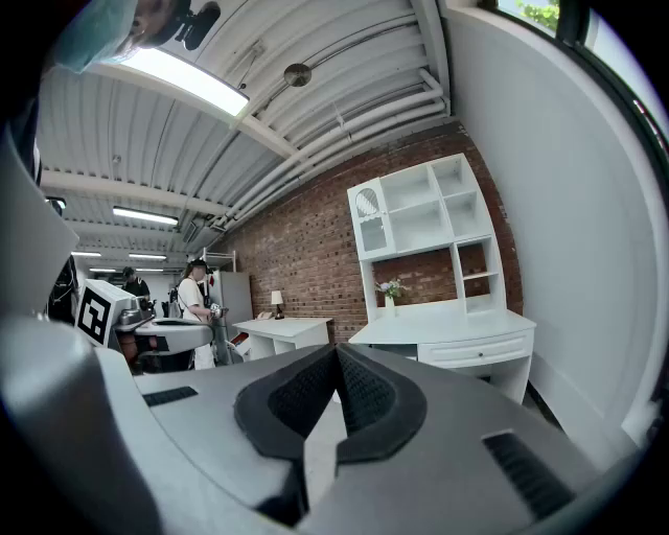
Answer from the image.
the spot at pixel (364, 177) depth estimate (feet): 5.4
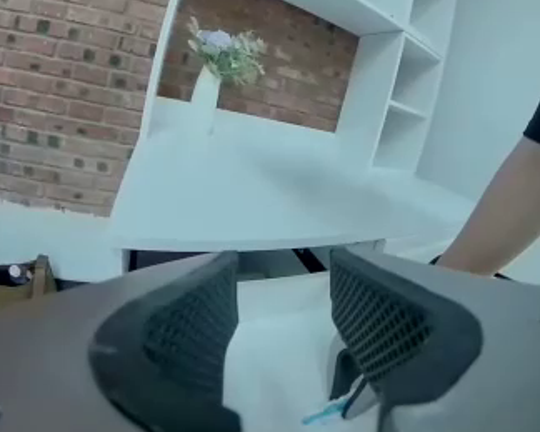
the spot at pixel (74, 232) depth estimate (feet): 2.6
